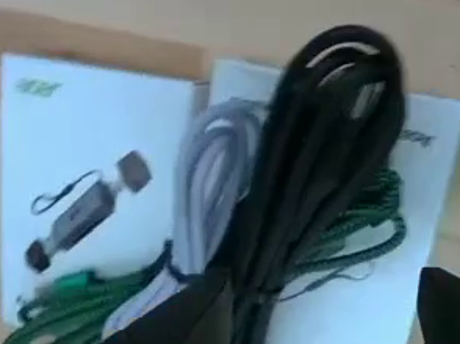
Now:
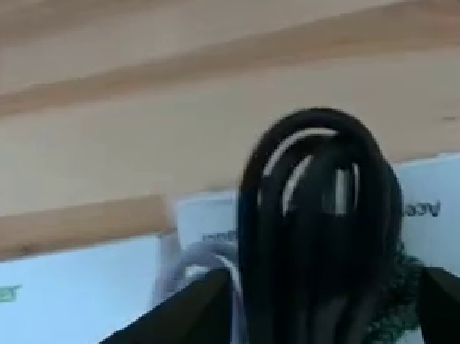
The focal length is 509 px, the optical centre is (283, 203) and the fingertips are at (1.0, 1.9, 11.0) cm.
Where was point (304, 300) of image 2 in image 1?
[304, 172]
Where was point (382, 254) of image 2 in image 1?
[373, 159]
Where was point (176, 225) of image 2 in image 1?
[210, 80]
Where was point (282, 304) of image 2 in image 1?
[286, 168]
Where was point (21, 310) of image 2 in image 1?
[56, 107]
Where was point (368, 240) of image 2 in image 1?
[367, 147]
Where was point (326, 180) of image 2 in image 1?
[353, 88]
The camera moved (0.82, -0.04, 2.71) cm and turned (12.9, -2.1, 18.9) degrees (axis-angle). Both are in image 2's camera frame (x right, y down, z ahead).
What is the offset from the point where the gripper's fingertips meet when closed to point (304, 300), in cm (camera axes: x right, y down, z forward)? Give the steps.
In image 1: (304, 172)
Lens distortion: small
Corrected for the turn = (304, 172) rotated by (-12.9, 2.1, -18.9) degrees = (330, 277)
Disparity in x = 330 - 304 = 26 px
Pixels from centre = 330 - 283 = 47 px
Depth = (focal length * move right - pixels from centre * move ahead) / disparity = (509 * 0.82 - 47 * 2.71) / 26 = (417.38 - 127.37) / 26 = 290.01 / 26 = 11.2 cm
Right of the camera = (x - centre x) * depth / focal length = (304 - 283) * 11.2 / 509 = 0.5 cm
Down from the camera = (y - centre y) * depth / focal length = (300 - 203) * 11.2 / 509 = 2.1 cm
From the fingertips = (right, down, depth) - fingertips = (0.5, 2.1, 11.2) - (1.0, 1.9, 11.0) = (-0.5, 0.2, 0.2) cm
Between the fingers? yes
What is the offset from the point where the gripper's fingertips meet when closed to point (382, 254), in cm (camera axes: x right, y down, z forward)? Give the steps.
In image 1: (373, 159)
Lens distortion: small
Corrected for the turn = (373, 159) rotated by (-12.9, 2.1, -18.9) degrees = (392, 242)
Disparity in y = 242 - 254 = -12 px
Pixels from centre = 242 - 203 = 39 px
Depth = (focal length * move down - pixels from centre * move ahead) / disparity = (509 * (-0.04) - 39 * 2.71) / (-12) = (-20.36 - 105.69) / (-12) = -126.05 / (-12) = 10.5 cm
Right of the camera = (x - centre x) * depth / focal length = (382 - 283) * 10.5 / 509 = 2.0 cm
Down from the camera = (y - centre y) * depth / focal length = (254 - 203) * 10.5 / 509 = 1.1 cm
From the fingertips = (right, down, depth) - fingertips = (2.0, 1.1, 10.5) - (1.0, 1.9, 11.0) = (1.0, -0.8, -0.5) cm
Between the fingers? yes
